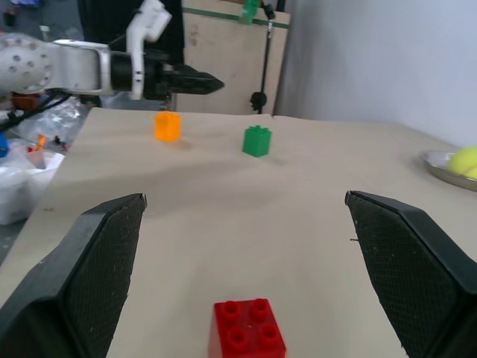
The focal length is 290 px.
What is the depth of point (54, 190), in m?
0.315
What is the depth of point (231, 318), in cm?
14.7
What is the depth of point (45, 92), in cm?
31.8
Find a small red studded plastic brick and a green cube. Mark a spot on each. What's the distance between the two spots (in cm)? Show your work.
Small red studded plastic brick: pixel (244, 328), depth ≈ 14.4 cm
Green cube: pixel (257, 138), depth ≈ 47.8 cm
Difference in the image plane ≈ 14.4 cm
Depth difference = 47.8 - 14.4 = 33.4 cm
Total distance = √(difference in the image plane² + depth difference²) = √(14.4² + 33.4²) = 36.4 cm
